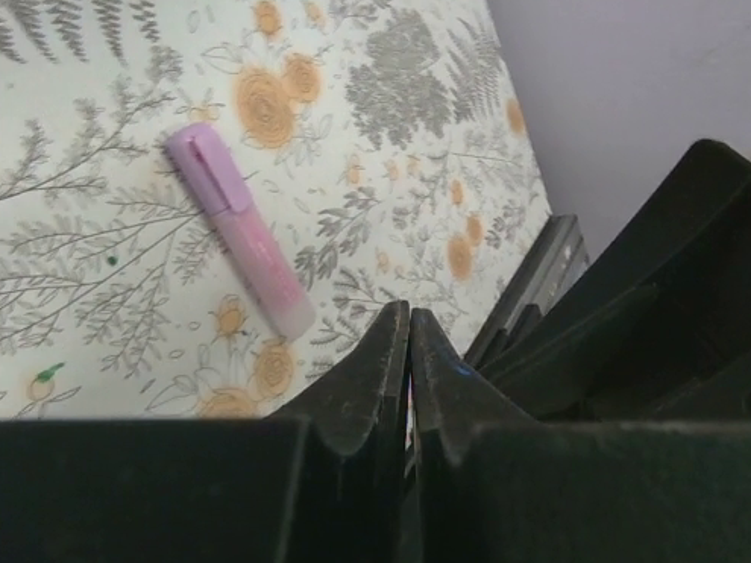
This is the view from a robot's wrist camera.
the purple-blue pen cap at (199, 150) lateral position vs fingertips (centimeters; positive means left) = 10
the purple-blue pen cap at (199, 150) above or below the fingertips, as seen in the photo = above
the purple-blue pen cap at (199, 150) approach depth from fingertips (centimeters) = 12
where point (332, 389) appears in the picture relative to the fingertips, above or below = below
